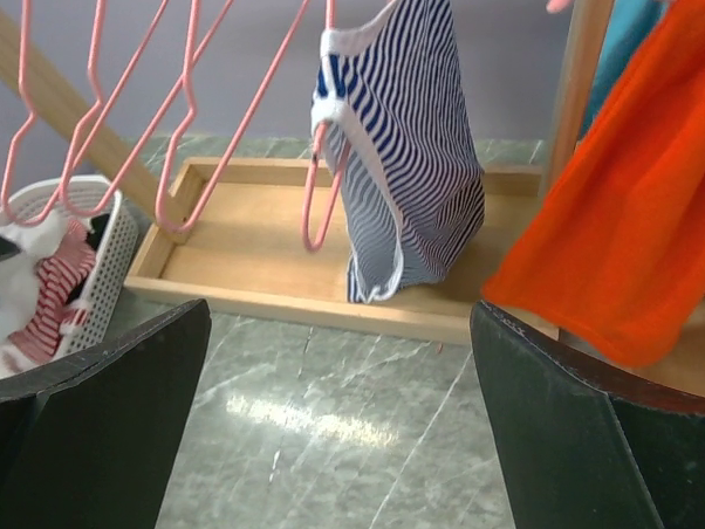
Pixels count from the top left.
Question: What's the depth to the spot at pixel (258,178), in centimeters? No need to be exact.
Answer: roughly 73 cm

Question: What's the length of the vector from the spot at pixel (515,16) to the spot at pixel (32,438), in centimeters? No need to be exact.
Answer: roughly 60 cm

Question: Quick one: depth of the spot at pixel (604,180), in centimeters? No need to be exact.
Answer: roughly 27 cm

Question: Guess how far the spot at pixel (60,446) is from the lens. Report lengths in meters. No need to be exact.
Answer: roughly 0.08 m

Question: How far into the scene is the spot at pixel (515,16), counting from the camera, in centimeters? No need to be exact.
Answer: roughly 53 cm

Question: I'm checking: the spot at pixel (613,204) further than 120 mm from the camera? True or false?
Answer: true

